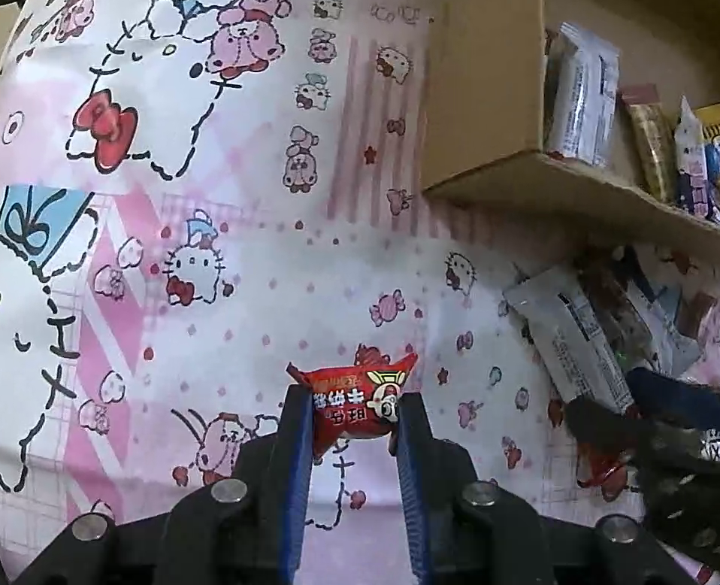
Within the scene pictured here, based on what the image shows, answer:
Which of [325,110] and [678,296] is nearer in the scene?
[325,110]

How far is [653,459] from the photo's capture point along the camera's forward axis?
0.13m

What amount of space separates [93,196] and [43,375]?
0.08m

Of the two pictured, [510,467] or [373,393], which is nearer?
[373,393]

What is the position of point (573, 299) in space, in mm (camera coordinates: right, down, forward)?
(105, 4, 211)

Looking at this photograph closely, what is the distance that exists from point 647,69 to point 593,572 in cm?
29.8

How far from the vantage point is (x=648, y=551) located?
0.06 meters

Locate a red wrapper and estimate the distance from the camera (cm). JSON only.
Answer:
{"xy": [361, 400], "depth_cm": 11.5}

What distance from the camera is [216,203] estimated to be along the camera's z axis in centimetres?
18.4

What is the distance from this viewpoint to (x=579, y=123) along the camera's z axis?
0.20m

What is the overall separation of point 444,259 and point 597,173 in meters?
0.09

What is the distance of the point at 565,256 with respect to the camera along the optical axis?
222mm

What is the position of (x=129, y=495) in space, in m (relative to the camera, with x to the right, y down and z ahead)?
(-0.092, 0.081, 0.156)

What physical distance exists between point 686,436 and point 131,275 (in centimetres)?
22.6

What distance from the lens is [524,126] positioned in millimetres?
119

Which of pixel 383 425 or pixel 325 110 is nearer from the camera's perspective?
pixel 383 425

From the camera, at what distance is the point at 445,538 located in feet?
0.24

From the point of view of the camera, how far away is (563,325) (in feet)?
0.67

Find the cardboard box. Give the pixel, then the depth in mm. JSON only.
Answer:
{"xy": [508, 31], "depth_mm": 130}

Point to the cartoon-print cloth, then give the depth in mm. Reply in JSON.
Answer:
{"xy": [215, 167], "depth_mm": 185}
